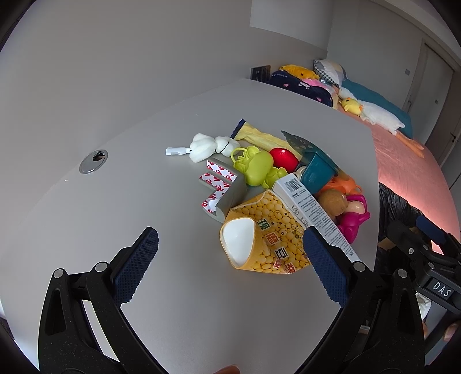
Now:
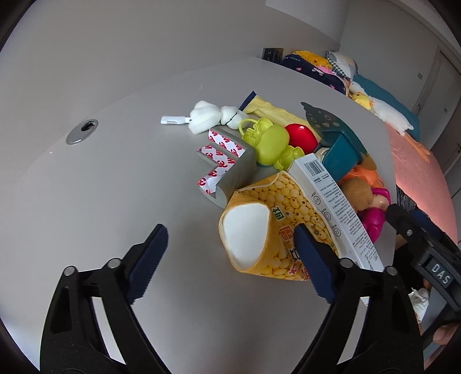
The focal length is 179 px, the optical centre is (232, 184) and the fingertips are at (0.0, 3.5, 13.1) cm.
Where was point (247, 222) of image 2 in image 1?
[240, 232]
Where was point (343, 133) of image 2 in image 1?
[317, 154]
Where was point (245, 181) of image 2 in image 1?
[238, 200]
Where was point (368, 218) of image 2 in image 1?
[344, 221]
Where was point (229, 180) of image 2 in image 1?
[225, 201]
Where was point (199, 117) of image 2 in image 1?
[198, 149]
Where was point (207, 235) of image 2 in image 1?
[211, 244]
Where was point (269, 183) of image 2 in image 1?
[257, 201]
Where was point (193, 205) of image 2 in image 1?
[197, 222]
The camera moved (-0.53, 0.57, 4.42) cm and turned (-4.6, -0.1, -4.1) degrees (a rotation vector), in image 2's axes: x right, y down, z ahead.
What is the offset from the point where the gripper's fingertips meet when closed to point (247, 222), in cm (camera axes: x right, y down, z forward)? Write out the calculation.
Match in image 1: (240, 232)
Lens distortion: small
Without the rotation = (240, 232) rotated by (4.6, 0.1, 4.1) degrees = (237, 217)
Shift in x = 237 − 247 = -10 px
Pixels from centre = 237 − 232 = 5 px
Depth = (focal length × move right − pixels from centre × move ahead) / shift = (179 × (-0.53) − 5 × 4.42) / (-10) = (-94.87 − 22.1) / (-10) = -116.97 / (-10) = 11.7 cm
Right of the camera = (x − centre x) × depth / focal length = (247 − 232) × 11.7 / 179 = 1.0 cm
Down from the camera = (y − centre y) × depth / focal length = (222 − 184) × 11.7 / 179 = 2.5 cm
From the fingertips = (right, down, depth) − fingertips = (1.0, 2.5, 11.7) − (0.0, 3.5, 13.1) = (1.0, -1.0, -1.4) cm
Between the fingers? maybe
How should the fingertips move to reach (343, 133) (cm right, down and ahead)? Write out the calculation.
Match in image 1: (317, 154)
Lens distortion: too large to triangulate
Depth by eye ≈ 14.9 cm
Right of the camera ≈ 11.1 cm
Down from the camera ≈ -5.0 cm
From the fingertips = (right, down, depth) − fingertips = (11.1, -5.0, 14.9) − (0.0, 3.5, 13.1) = (11.1, -8.5, 1.8) cm
Between the fingers? no
